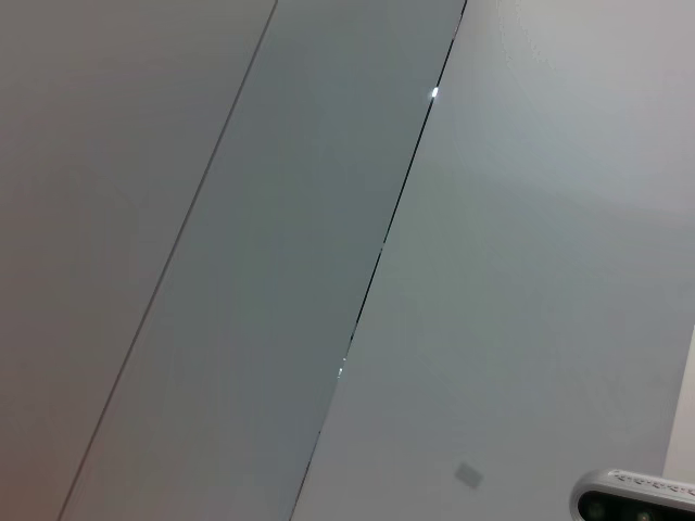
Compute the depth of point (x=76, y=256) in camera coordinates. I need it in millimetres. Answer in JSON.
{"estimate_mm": 454}
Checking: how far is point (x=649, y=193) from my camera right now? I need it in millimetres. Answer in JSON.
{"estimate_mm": 847}
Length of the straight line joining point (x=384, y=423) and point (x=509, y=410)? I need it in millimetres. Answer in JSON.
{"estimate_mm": 157}
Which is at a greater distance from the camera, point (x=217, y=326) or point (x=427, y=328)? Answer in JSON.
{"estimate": "point (x=427, y=328)"}
